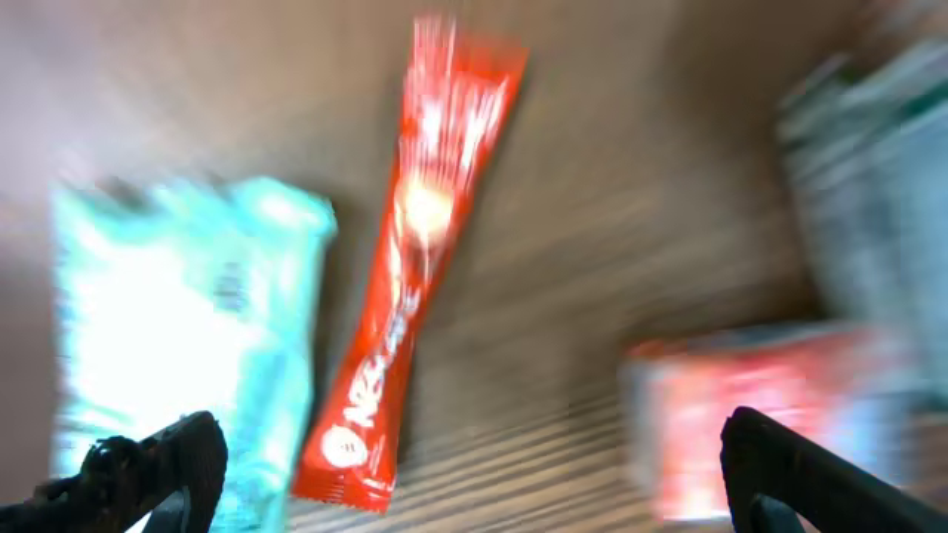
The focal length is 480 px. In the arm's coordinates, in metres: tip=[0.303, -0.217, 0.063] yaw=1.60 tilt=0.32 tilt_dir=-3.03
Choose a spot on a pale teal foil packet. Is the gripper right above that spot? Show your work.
Pale teal foil packet: pixel (177, 326)
Spot straight below the gripper: (478, 334)
Gap right in the picture ≈ -0.103 m
Gap up in the picture ≈ 0.003 m
Picture right, in the arm's axes = (cos(yaw), sin(yaw)) = (cos(1.60), sin(1.60)) = (-0.029, 1.000)
Picture up, in the arm's axes = (-sin(yaw), cos(yaw)) = (-1.000, -0.029)
Move = gap right × picture right + gap up × picture up = -0.103 × (-0.029, 1.000) + 0.003 × (-1.000, -0.029) = (0.000, -0.103) m
Goal = tip + move = (0.303, -0.217) + (0.000, -0.103) = (0.303, -0.320) m
Length of the move = √(0.000² + (-0.103)²) = 0.103 m
Lined up (within 0.02 m)? 0.103 ≥ 0.02, so no
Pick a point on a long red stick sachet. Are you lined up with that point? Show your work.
Long red stick sachet: pixel (415, 267)
Spot straight below the gripper: (478, 334)
Gap right in the picture ≈ -0.020 m
Gap up in the picture ≈ 0.025 m
Picture right, in the arm's axes = (cos(yaw), sin(yaw)) = (cos(1.60), sin(1.60)) = (-0.029, 1.000)
Picture up, in the arm's axes = (-sin(yaw), cos(yaw)) = (-1.000, -0.029)
Move = gap right × picture right + gap up × picture up = -0.020 × (-0.029, 1.000) + 0.025 × (-1.000, -0.029) = (-0.024, -0.021) m
Goal = tip + move = (0.303, -0.217) + (-0.024, -0.021) = (0.279, -0.238) m
Length of the move = √((-0.024)² + (-0.021)²) = 0.032 m
Lined up (within 0.02 m)? 0.032 ≥ 0.02, so no
